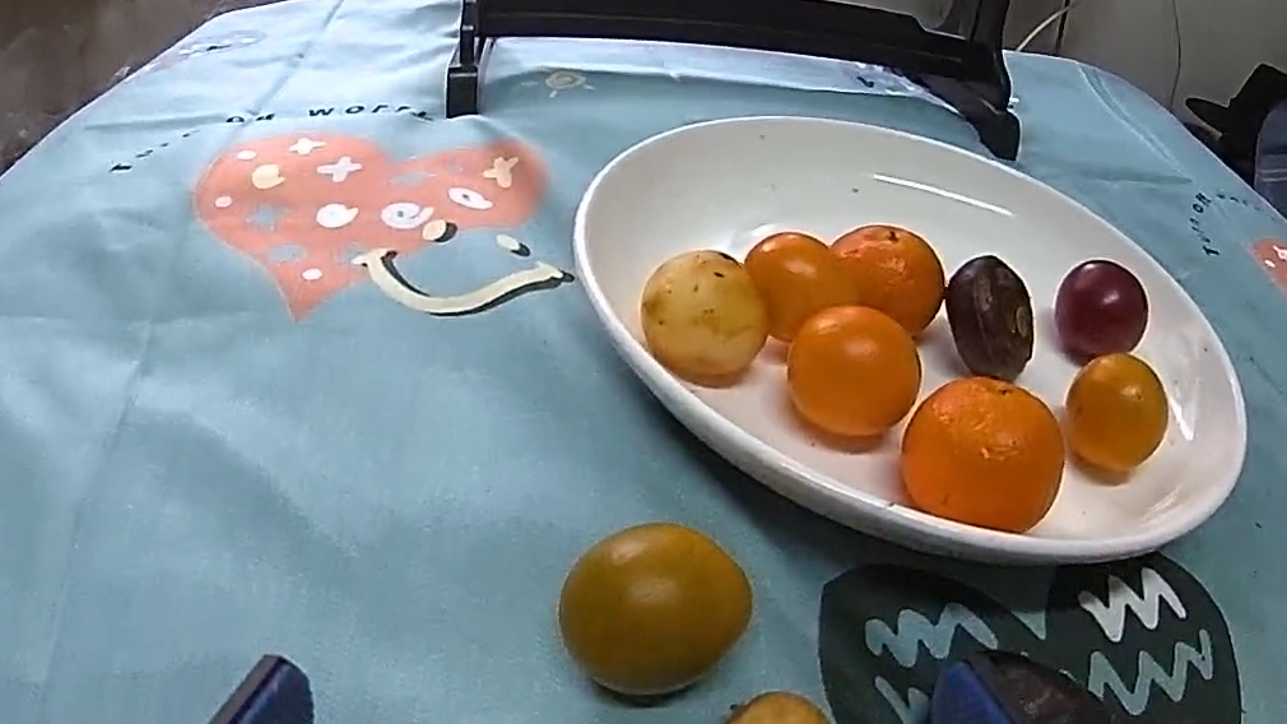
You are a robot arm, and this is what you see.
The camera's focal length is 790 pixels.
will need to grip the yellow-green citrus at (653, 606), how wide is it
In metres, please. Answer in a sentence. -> Edge to edge, the yellow-green citrus at (653, 606) spans 0.040 metres.
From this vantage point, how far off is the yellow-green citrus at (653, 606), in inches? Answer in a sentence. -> From the lens, the yellow-green citrus at (653, 606) is about 6.2 inches away.
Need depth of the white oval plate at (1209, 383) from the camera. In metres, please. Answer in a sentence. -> The range from the camera to the white oval plate at (1209, 383) is 0.237 metres.
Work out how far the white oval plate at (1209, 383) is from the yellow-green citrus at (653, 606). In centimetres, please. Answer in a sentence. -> The distance from the white oval plate at (1209, 383) to the yellow-green citrus at (653, 606) is 23.9 centimetres.
